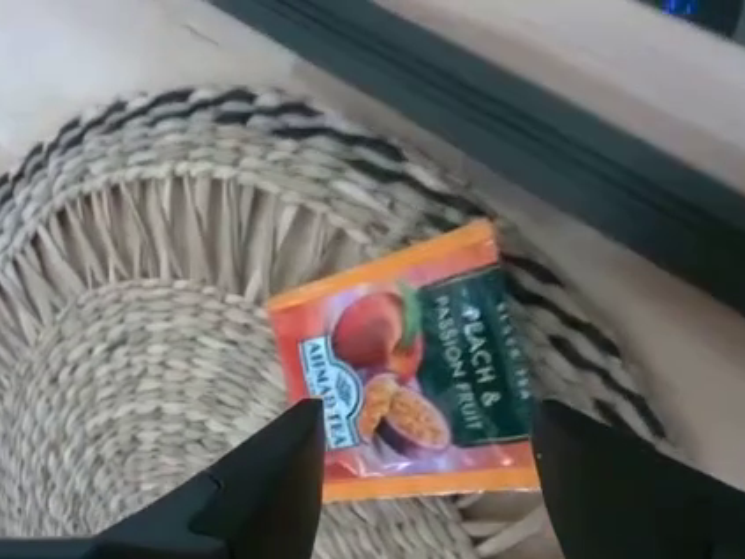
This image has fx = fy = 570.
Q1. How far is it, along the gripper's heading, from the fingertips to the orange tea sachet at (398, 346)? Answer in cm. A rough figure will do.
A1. Approx. 4 cm.

